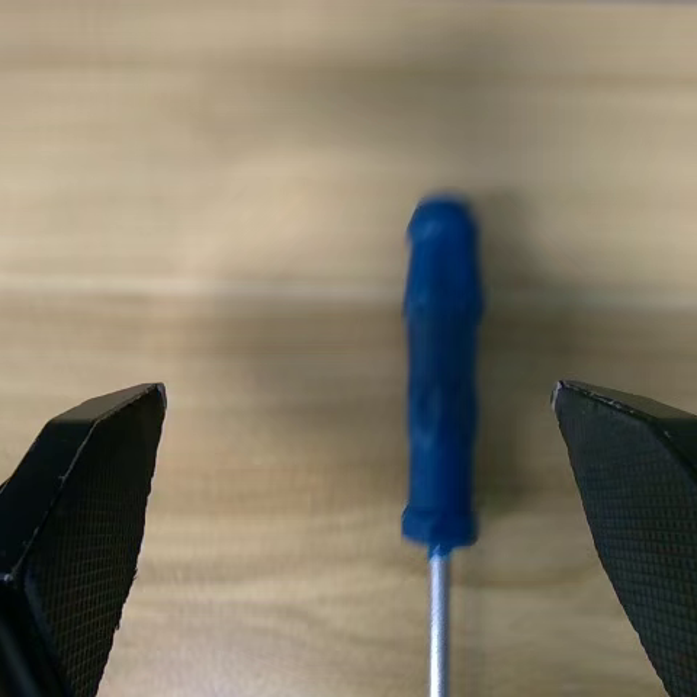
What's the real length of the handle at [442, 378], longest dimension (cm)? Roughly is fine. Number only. 9
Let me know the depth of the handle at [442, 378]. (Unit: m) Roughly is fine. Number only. 0.14
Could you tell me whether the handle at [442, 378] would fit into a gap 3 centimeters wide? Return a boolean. true
